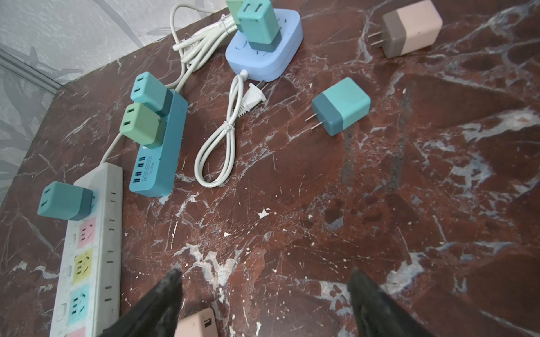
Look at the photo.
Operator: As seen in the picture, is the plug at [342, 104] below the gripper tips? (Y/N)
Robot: N.
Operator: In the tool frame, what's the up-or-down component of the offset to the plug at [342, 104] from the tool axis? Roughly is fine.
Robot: Up by 6 cm.
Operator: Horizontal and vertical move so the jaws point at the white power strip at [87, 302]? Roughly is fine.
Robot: Left by 21 cm, down by 15 cm.
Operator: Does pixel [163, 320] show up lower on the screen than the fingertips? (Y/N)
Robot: Y.
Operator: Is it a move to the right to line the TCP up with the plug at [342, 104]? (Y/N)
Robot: Y.
